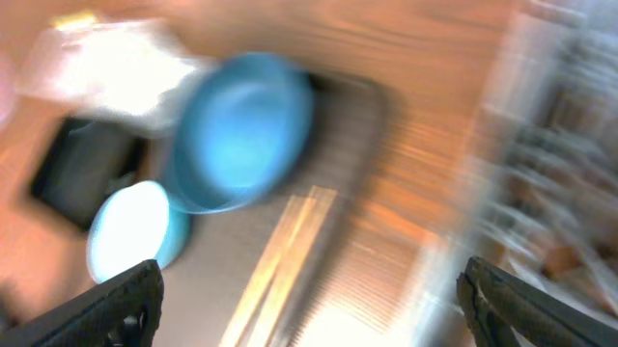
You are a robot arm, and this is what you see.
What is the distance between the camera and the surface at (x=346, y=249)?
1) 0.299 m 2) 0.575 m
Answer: 1
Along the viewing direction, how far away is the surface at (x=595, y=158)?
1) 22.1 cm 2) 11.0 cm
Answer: 1
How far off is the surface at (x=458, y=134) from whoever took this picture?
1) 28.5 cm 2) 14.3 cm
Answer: 1
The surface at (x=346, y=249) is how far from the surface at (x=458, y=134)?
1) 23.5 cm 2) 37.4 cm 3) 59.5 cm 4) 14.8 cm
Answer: 4
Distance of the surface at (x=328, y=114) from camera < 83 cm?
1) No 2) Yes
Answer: 2
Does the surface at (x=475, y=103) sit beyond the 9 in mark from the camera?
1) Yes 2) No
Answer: 1
